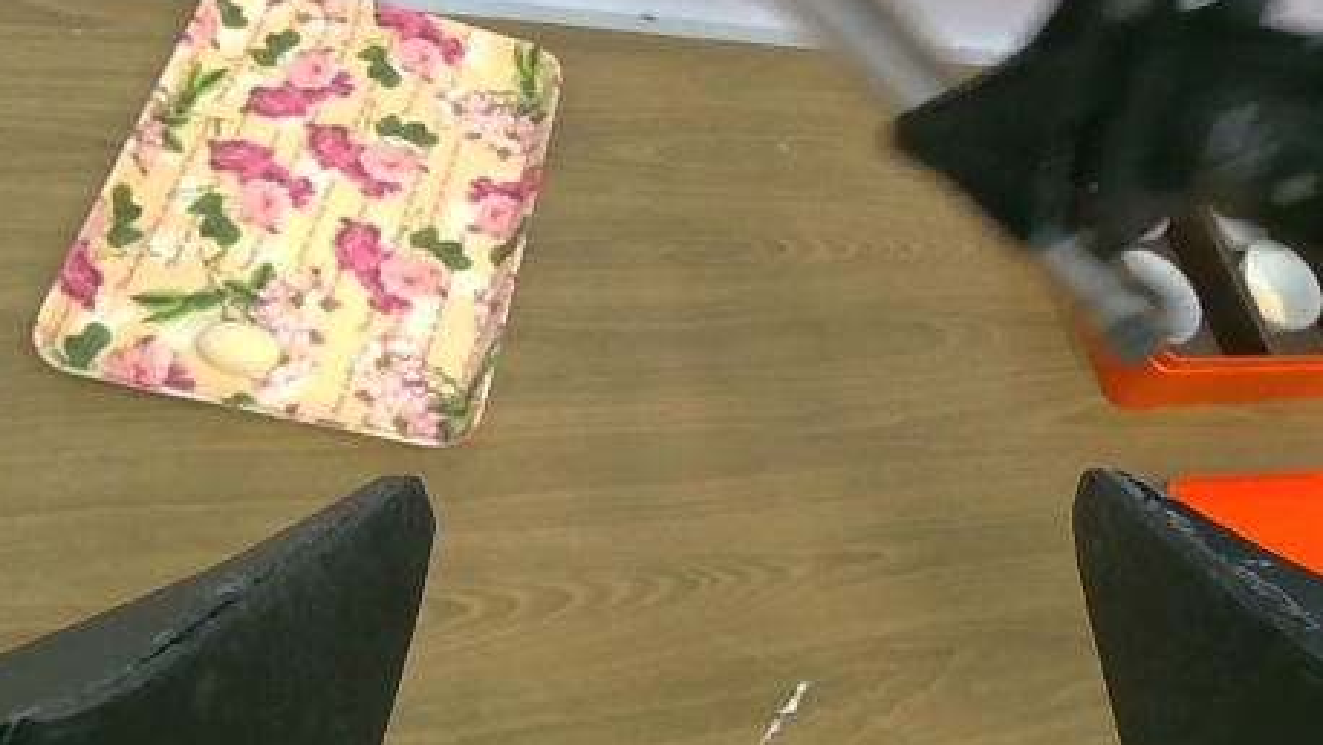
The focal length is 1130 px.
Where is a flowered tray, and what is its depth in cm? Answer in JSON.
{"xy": [298, 252], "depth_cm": 60.0}
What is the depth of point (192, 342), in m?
0.556
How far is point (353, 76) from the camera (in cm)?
67.2
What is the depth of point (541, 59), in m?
0.719
